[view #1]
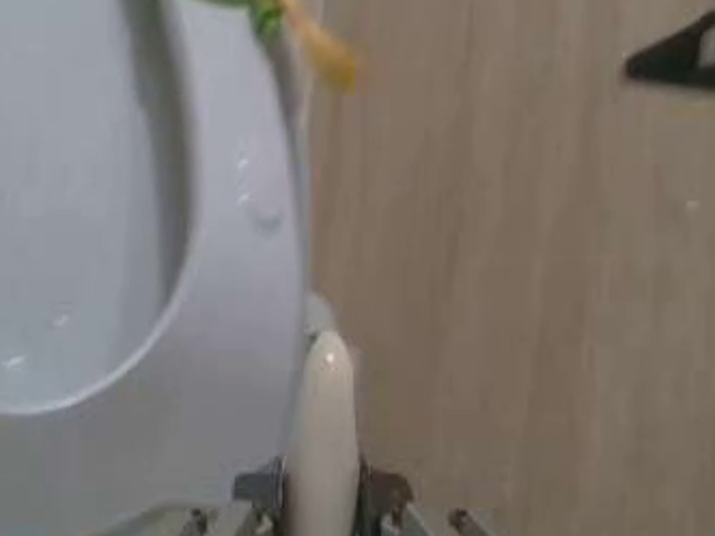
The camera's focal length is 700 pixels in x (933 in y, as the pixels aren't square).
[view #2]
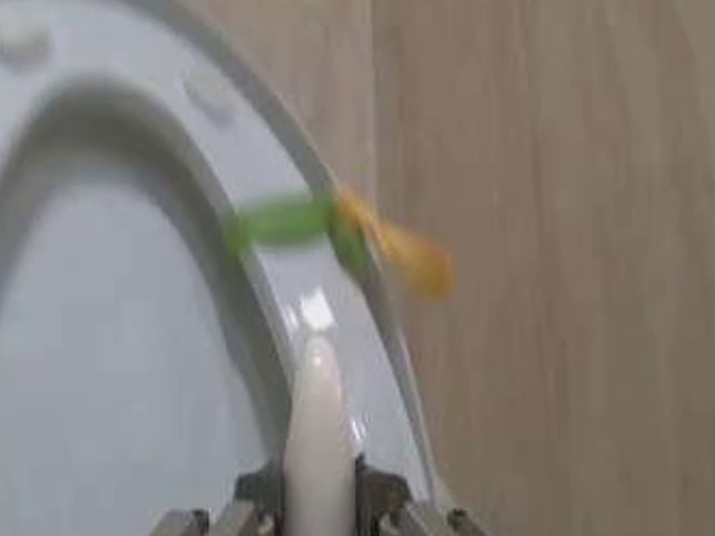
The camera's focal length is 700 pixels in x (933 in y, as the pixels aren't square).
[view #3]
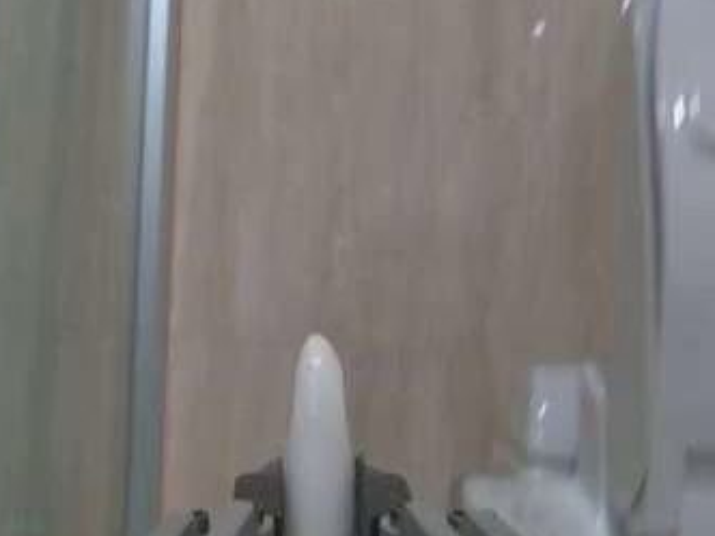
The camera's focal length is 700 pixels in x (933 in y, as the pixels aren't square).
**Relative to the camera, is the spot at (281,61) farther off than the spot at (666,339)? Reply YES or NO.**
YES.

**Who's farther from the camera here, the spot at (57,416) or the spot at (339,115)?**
The spot at (339,115).

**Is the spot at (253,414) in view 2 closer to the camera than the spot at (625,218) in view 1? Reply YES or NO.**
YES.

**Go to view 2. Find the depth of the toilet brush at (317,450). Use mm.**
190mm.

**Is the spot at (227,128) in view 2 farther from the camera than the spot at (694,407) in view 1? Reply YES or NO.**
NO.

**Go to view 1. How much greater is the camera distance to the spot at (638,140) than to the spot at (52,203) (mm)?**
237mm.

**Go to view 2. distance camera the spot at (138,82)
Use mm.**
454mm.

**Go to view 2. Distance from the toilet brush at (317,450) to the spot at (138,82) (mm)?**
324mm.

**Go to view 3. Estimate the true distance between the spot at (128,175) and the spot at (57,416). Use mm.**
217mm.

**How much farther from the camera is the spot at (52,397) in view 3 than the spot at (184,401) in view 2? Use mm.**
224mm.

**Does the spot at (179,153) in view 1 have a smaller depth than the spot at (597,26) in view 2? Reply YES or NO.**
YES.

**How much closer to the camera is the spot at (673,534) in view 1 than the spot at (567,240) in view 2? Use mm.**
182mm.

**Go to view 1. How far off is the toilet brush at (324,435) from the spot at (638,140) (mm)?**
550mm.

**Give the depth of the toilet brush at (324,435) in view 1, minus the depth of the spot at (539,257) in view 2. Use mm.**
-588mm.

